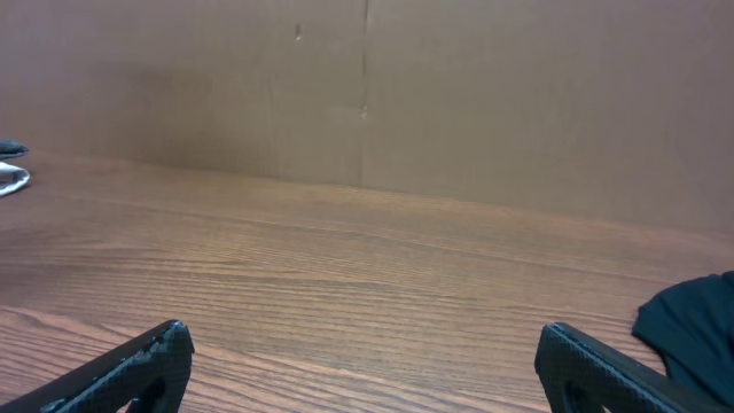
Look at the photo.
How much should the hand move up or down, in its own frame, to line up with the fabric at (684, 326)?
You'd move 18.7cm down.
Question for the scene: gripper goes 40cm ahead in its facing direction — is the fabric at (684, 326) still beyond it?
no
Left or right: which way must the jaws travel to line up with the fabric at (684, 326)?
Looks like right.
